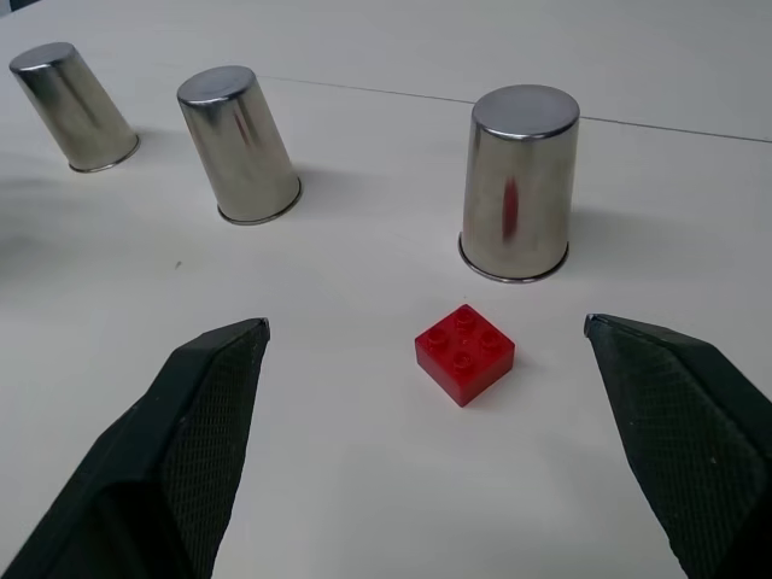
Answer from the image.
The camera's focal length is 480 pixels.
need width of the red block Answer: approx. 34 mm
